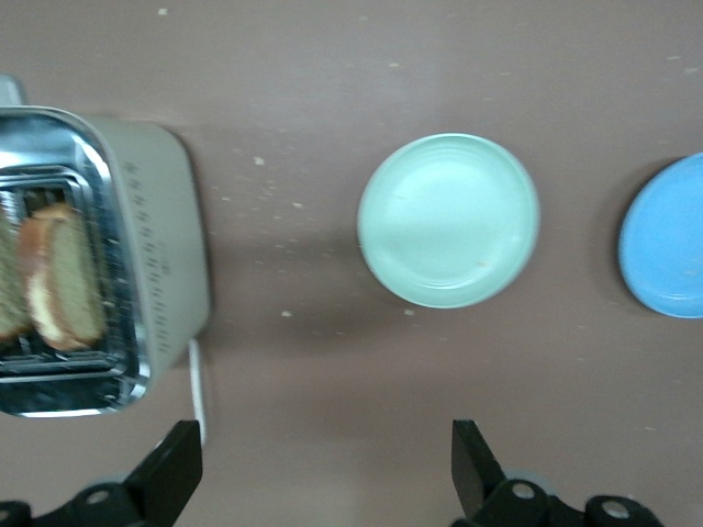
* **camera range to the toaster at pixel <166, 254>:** 384 mm.
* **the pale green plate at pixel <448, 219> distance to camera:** 495 mm.
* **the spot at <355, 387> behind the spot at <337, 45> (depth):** 102 mm.
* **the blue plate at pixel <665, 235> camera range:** 501 mm.
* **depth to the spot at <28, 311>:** 347 mm.
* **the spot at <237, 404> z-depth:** 558 mm.
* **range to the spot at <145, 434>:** 567 mm.
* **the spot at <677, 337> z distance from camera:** 541 mm.
